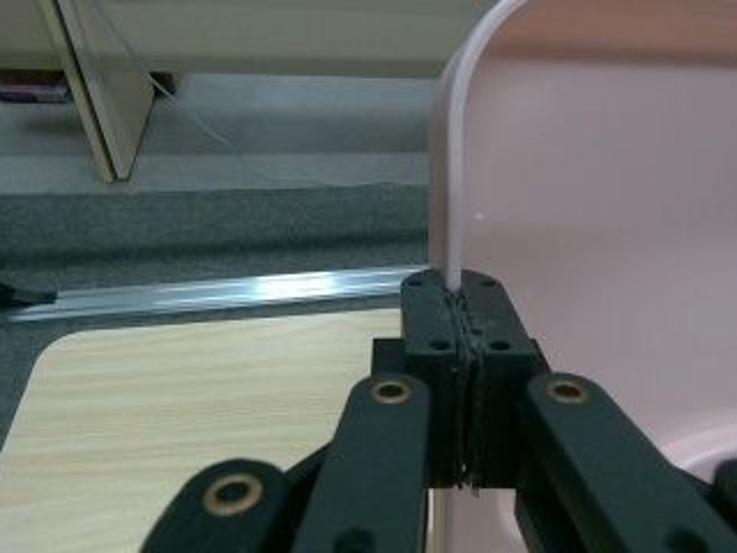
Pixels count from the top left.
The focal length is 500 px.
I'd like the distance from the camera to point column 187, row 86.

1977 millimeters.

I'd like the distance from the camera to point column 659, row 84.

164 millimeters.

I'd like the distance from the camera to point column 597, row 337.

177 millimeters.

